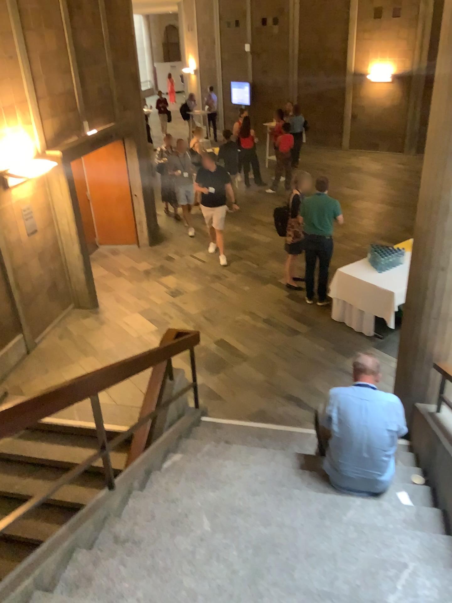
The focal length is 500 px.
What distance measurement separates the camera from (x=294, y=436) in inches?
172

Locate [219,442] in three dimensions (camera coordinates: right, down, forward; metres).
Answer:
(-0.05, 1.24, 4.19)

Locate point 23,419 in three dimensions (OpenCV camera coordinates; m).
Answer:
(-0.86, 0.53, 2.13)

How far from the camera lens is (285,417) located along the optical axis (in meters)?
4.72

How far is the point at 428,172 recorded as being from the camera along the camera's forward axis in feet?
12.2

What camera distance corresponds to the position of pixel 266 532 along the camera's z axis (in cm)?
279

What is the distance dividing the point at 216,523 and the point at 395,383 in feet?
7.34

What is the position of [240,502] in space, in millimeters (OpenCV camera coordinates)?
(96, 1311, 3166)

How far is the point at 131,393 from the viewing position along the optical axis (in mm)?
3084

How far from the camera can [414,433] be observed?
13.7ft

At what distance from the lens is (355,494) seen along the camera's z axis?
3238 mm

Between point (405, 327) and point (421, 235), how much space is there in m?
0.80

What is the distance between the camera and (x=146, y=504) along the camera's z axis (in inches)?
121

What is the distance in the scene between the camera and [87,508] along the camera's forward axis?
9.00ft

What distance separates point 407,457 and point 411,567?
137 cm

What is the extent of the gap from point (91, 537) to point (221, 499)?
91 cm

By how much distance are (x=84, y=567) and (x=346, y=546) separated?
1.34m
